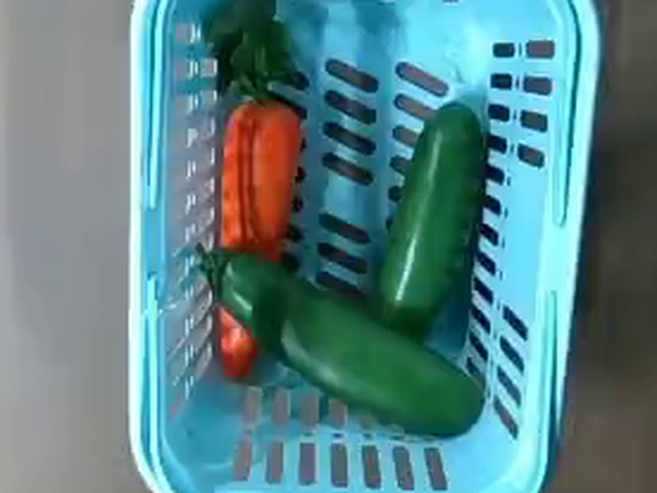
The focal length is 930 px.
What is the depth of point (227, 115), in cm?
53.1
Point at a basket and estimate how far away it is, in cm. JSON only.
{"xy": [408, 22], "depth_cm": 53.3}
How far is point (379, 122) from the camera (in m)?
0.547
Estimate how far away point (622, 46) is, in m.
0.536
